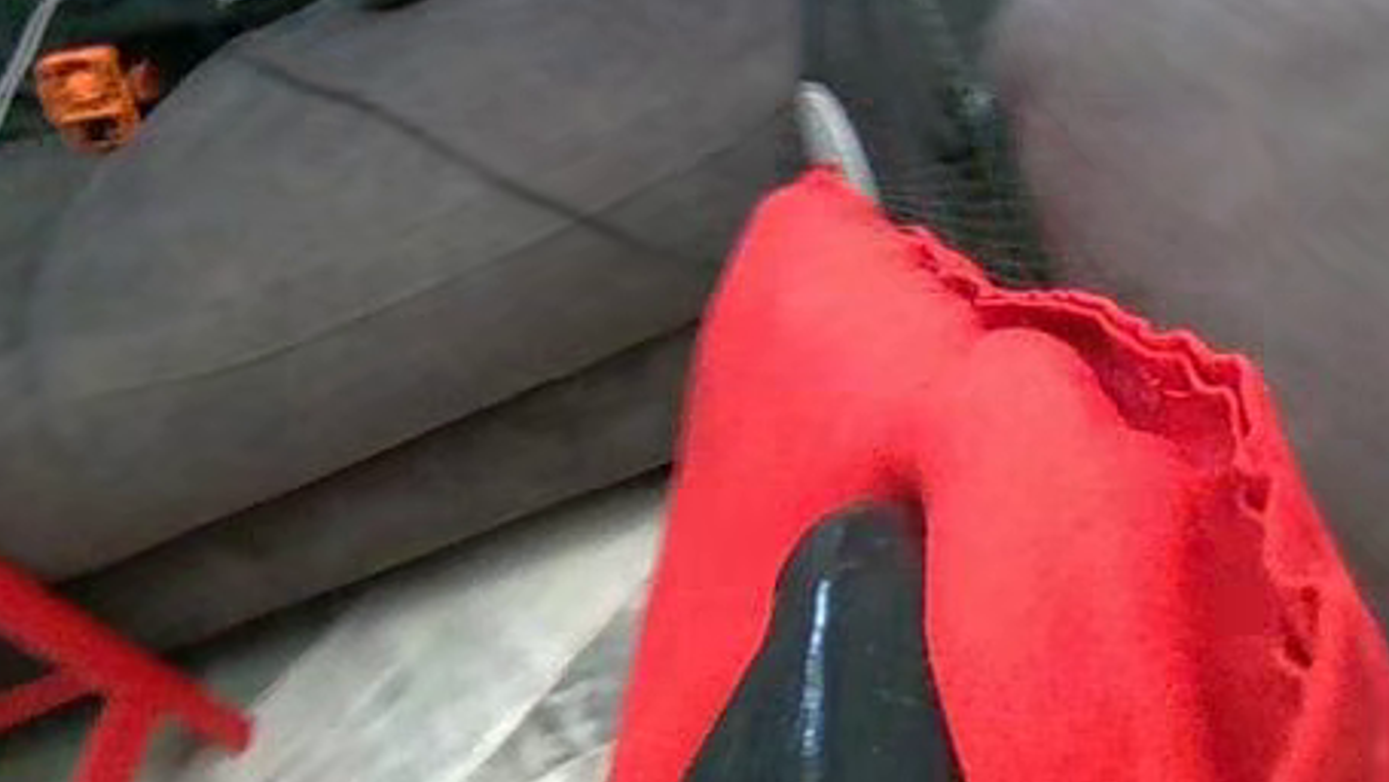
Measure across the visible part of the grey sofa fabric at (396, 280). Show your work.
Actual size ≈ 33.9 cm
Edge pixels: (288, 23), (456, 420)
Size in pixels = √((456 - 288)² + (420 - 23)²) = 431 px
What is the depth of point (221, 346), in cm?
85.6
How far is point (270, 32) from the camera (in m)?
0.97
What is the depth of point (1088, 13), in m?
0.35
